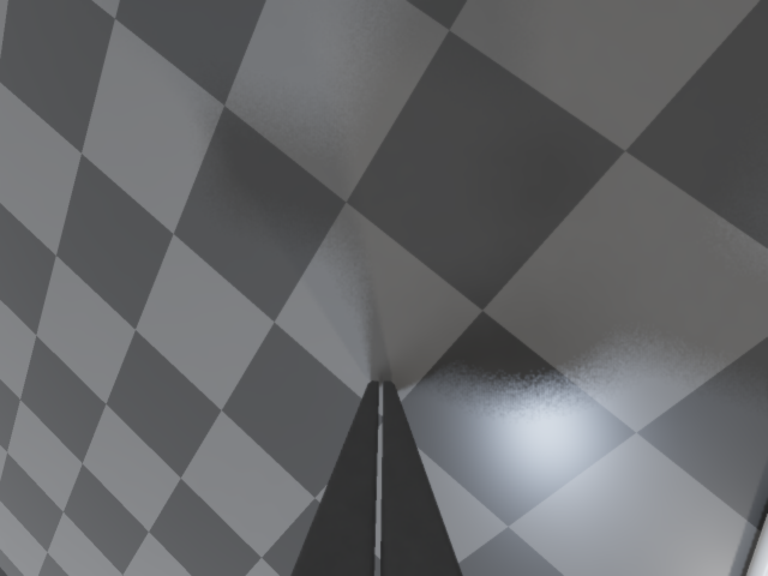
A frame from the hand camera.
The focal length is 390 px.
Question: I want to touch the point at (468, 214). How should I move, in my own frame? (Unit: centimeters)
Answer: 2.1cm right; 5.0cm up; 0.5cm forward

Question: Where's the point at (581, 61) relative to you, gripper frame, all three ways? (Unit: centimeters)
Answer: 4.1cm right; 8.2cm up; 0.5cm forward

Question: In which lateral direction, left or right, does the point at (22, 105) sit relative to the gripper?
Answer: left

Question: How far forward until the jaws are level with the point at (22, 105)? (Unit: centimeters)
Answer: 6.7cm

